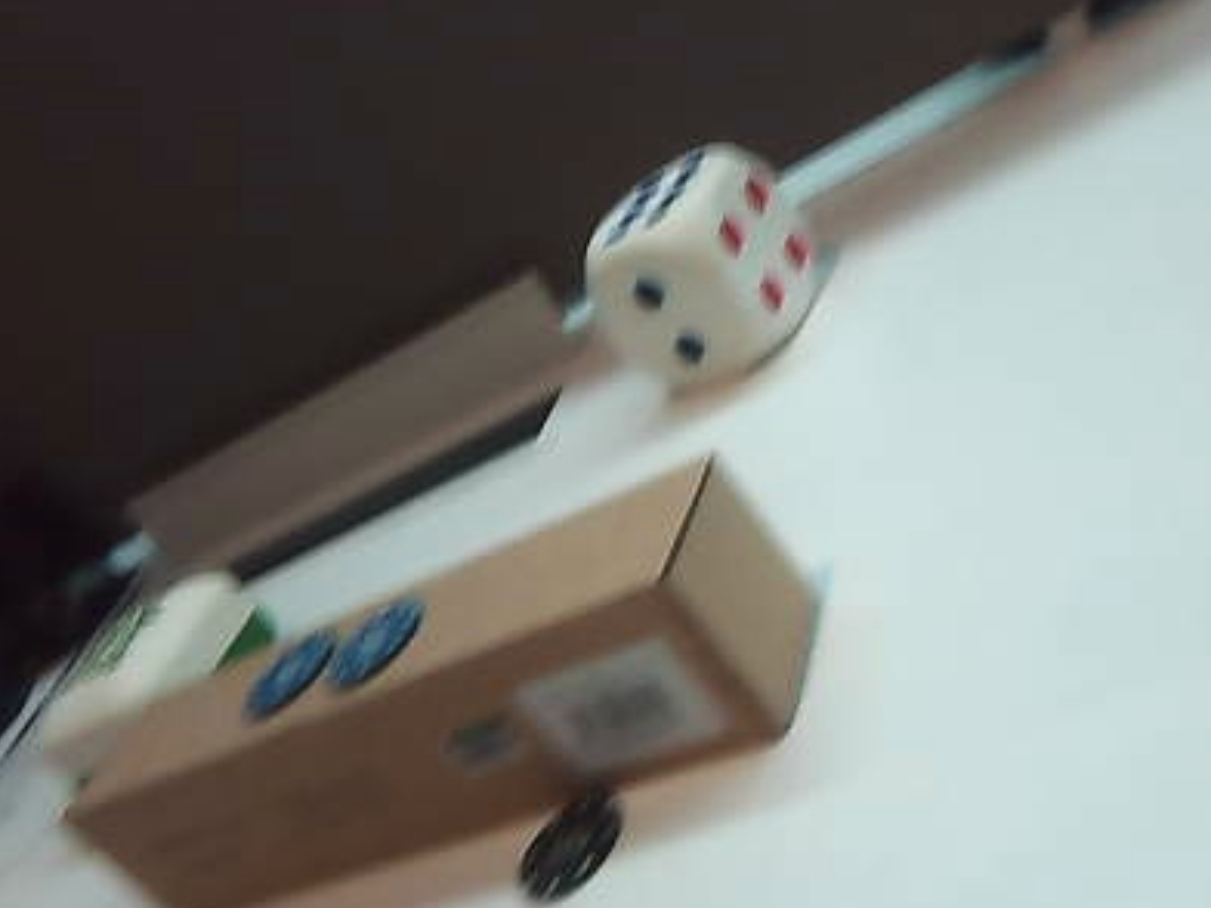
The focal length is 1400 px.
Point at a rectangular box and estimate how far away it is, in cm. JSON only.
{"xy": [631, 640], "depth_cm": 41.6}
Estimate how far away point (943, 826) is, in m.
0.36
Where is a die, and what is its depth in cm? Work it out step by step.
Location: (705, 254)
Edge pixels: (606, 329), (797, 210)
Span in the image = √((797 − 606)² + (329 − 210)²) = 225 px
Real span ≈ 10.9 cm
Depth = focal length × real span / span in the image = 1400 × 10.9 / 225 = 67.8 cm
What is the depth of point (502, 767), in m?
0.46
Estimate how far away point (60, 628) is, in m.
0.98
